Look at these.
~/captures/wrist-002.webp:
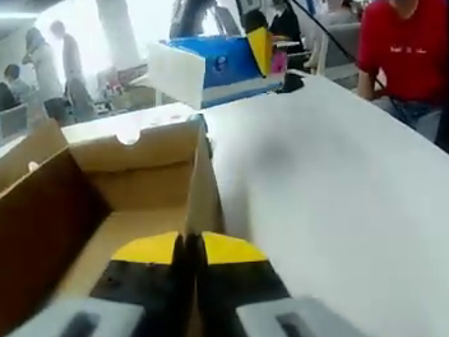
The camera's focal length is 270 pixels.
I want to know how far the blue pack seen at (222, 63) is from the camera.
Roughly 9.3 inches
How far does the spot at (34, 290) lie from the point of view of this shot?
Roughly 6.6 inches
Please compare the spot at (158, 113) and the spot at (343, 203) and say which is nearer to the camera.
The spot at (343, 203)
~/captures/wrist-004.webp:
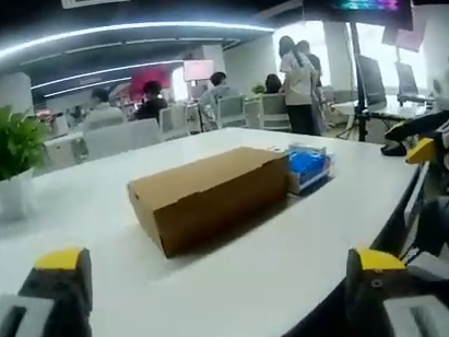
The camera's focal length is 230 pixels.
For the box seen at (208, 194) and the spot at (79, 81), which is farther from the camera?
The spot at (79, 81)
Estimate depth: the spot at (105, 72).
Roughly 184.6 inches
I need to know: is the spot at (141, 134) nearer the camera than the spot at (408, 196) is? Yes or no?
No
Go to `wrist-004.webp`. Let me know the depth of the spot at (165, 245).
Roughly 13.6 inches
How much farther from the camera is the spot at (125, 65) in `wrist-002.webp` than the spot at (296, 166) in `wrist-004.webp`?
137.1 inches
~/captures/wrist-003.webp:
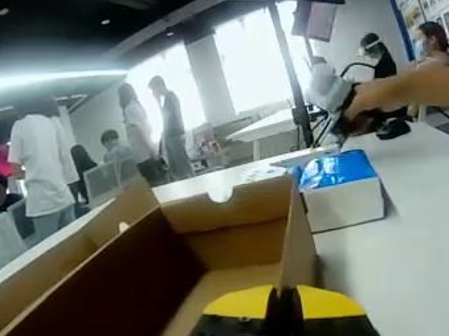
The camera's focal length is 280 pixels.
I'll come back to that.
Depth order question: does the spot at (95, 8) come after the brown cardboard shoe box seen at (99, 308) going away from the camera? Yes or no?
Yes
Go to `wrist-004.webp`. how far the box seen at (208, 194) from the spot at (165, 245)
Roughly 4.2 inches
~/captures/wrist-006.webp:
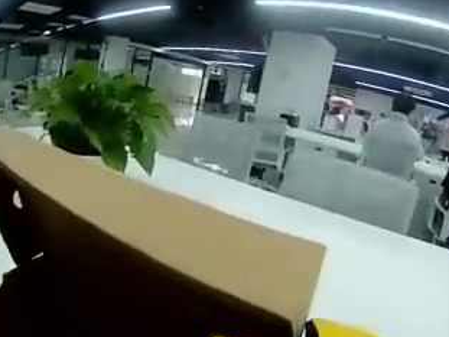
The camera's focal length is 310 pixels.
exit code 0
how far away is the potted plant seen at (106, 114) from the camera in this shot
Roughly 24.0 inches
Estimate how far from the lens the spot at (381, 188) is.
Roughly 35.9 inches
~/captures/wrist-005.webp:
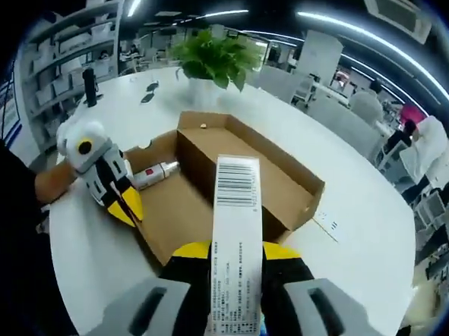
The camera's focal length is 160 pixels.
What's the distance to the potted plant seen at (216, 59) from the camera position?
Roughly 19.6 inches
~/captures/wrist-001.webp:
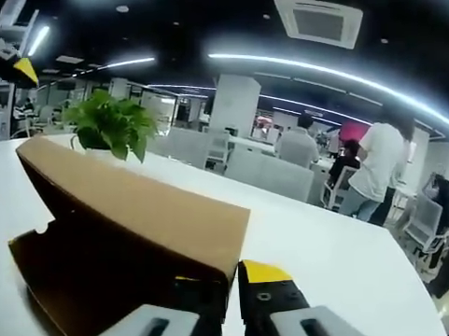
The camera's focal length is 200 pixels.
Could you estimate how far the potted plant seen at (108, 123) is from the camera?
Roughly 21.6 inches
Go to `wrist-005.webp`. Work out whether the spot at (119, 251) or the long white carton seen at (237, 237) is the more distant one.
The spot at (119, 251)
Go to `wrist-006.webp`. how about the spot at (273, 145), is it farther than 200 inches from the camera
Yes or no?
No
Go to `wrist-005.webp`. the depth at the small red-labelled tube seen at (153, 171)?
Roughly 12.6 inches
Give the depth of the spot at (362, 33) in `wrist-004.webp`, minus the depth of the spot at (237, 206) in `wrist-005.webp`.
128.6 inches
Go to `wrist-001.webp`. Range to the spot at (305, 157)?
Roughly 100.1 inches
